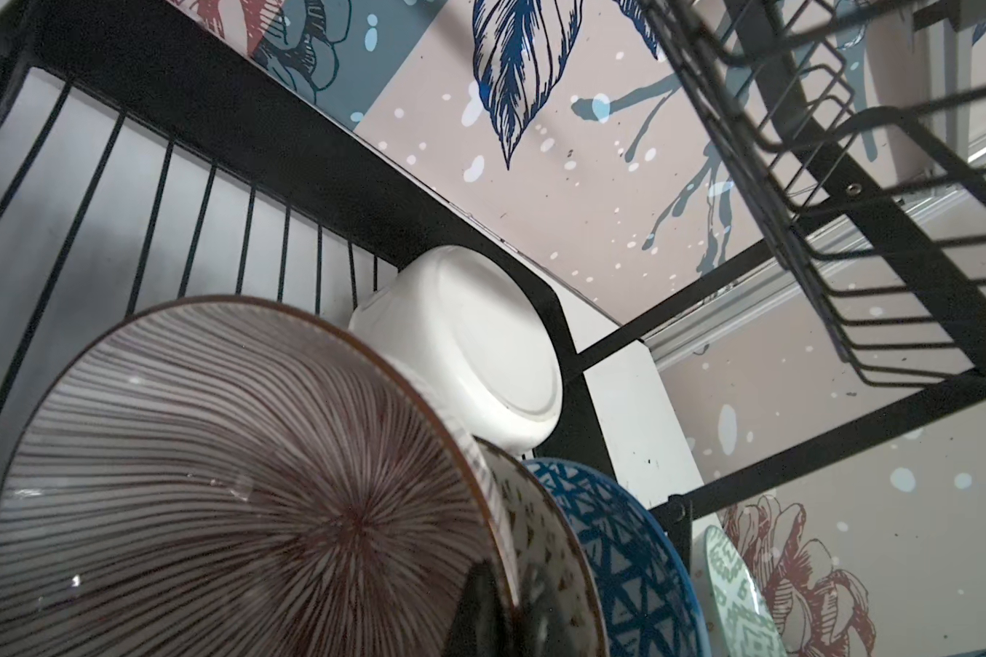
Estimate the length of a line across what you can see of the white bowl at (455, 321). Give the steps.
True size ~ 9.8 cm
Edges: (397, 276), (559, 412)
Apparent size = sqrt((559 - 397)**2 + (412 - 276)**2) = 212 px
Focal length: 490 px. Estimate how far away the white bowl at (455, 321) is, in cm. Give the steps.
Distance = focal length * true size / apparent size = 490 * 9.8 / 212 = 22.7 cm
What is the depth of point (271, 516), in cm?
12.8
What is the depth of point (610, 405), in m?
0.516
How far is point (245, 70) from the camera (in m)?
0.209
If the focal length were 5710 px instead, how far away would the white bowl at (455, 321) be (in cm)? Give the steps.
Distance = focal length * true size / apparent size = 5710 * 9.8 / 212 = 264.0 cm
